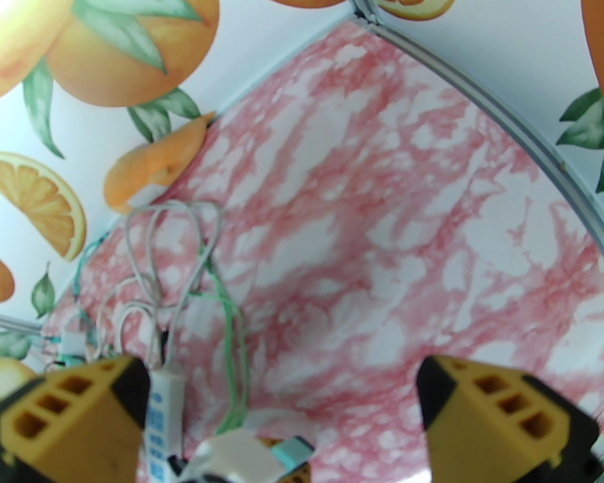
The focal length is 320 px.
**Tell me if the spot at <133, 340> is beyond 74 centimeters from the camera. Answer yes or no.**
no

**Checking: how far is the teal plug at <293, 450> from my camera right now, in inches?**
about 8.0 inches

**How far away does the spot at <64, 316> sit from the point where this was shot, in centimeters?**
about 59.8 centimeters

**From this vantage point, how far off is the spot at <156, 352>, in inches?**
about 15.8 inches

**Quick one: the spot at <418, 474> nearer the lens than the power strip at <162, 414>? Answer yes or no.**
yes

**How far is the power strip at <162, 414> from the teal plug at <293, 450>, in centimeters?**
about 21.5 centimeters

